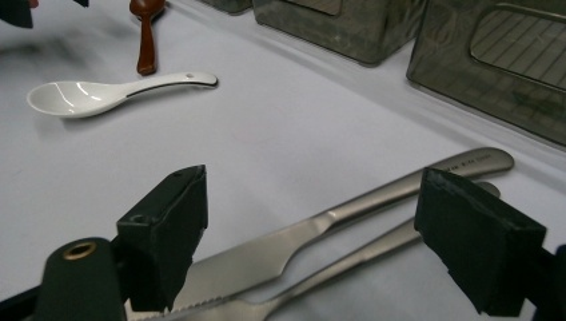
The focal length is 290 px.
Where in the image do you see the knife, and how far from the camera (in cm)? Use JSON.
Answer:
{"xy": [334, 226], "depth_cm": 14.1}

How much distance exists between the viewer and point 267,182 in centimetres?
16.5

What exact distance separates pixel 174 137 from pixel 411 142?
0.154m

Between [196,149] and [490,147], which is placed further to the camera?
[196,149]

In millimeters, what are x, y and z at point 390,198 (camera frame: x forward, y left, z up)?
(146, -55, -19)

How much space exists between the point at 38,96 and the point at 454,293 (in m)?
0.285

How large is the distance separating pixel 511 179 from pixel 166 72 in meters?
0.263

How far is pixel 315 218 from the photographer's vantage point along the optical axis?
0.145 metres

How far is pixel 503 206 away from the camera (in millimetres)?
70

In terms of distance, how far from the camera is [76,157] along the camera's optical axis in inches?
7.74

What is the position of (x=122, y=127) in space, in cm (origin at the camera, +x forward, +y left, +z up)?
(21.2, 11.8, 2.5)

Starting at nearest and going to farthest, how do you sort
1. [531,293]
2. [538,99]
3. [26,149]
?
[531,293] < [538,99] < [26,149]

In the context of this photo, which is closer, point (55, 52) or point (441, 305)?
point (441, 305)

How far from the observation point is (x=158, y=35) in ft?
1.015

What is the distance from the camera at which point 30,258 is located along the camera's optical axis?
14.9 centimetres

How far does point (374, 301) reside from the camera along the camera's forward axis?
11.9 cm

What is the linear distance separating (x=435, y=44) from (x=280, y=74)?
11.2 cm

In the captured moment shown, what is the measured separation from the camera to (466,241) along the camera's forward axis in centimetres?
7.4
